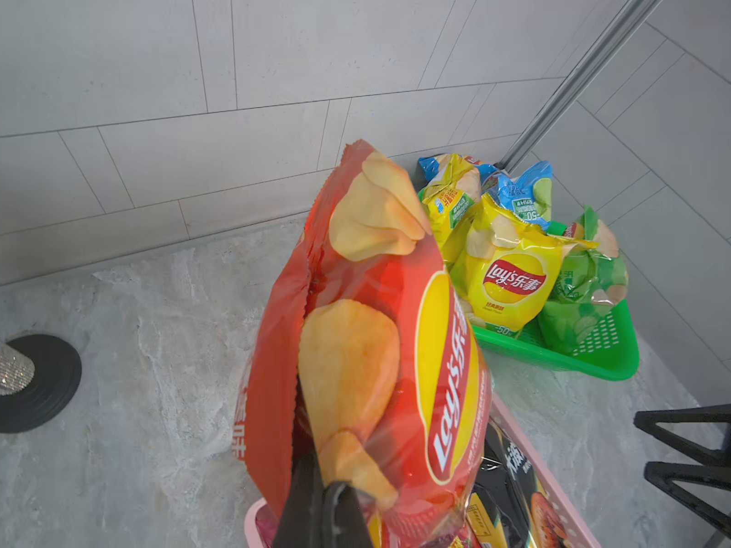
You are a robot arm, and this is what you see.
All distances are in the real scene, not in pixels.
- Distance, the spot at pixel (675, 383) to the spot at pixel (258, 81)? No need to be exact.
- 88 centimetres
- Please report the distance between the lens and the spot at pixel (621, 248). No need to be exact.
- 73 centimetres
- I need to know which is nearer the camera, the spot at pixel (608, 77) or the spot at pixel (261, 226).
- the spot at pixel (261, 226)
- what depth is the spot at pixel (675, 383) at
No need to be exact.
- 65 centimetres
